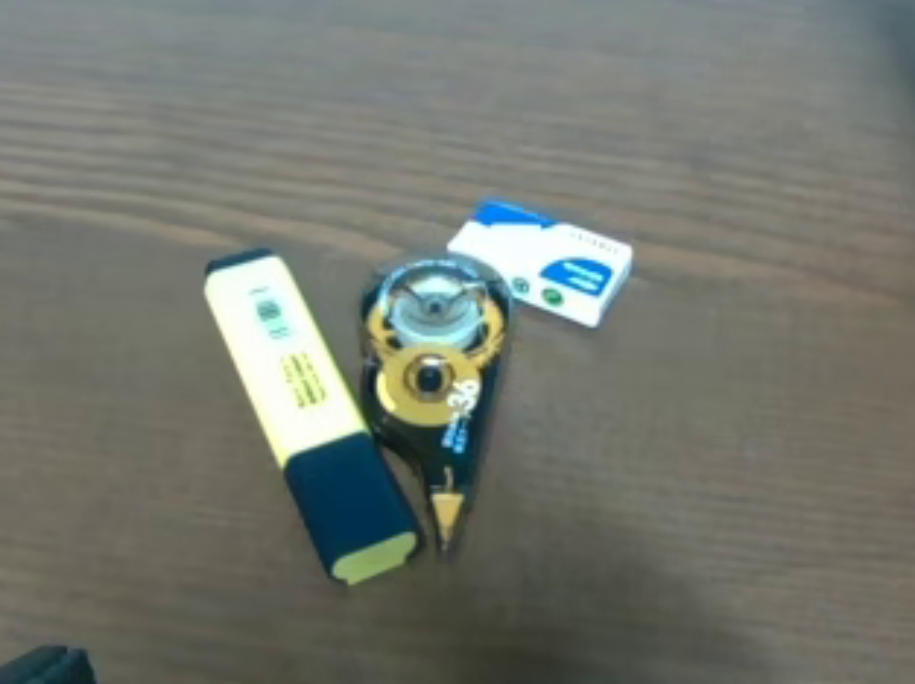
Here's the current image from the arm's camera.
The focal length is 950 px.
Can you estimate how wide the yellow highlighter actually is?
Looks like 2.4 centimeters.
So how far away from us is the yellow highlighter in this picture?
About 23.5 centimeters from the camera.
